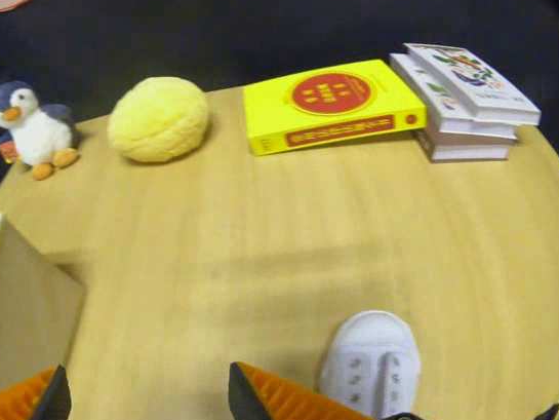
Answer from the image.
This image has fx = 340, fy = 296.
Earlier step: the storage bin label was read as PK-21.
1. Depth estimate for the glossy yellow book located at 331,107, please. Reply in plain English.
Approximately 18.3 in.
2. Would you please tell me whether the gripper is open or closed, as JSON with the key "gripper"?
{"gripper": "open"}
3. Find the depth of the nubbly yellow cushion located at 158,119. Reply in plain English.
Approximately 17.2 in.
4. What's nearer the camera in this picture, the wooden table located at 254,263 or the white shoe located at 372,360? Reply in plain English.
The white shoe, it seems.
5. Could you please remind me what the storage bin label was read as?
It was PK-21.
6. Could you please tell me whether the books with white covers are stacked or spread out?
They are stacked on top of one another.
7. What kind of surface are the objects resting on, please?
They are resting on a light, wood-coloured tabletop.
